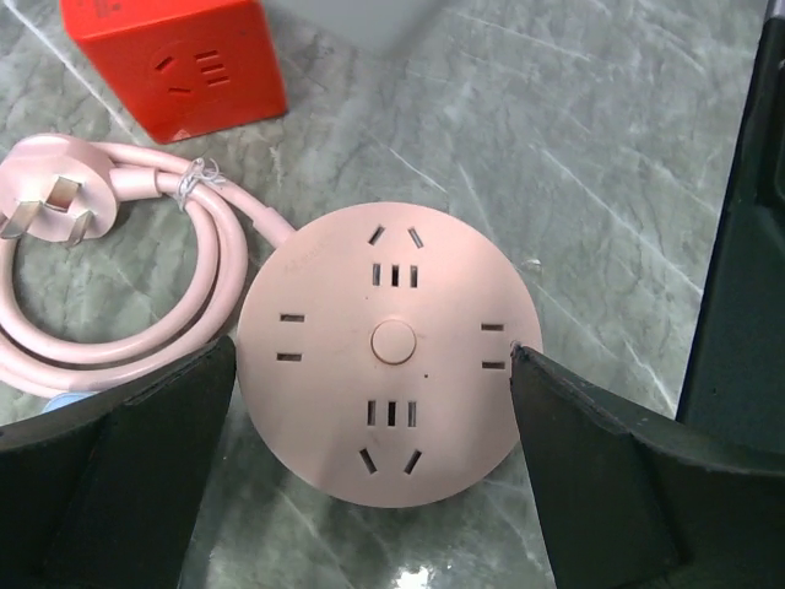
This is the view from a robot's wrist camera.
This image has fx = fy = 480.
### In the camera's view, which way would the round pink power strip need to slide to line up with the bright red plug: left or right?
Left.

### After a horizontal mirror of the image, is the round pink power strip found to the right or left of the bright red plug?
Left.

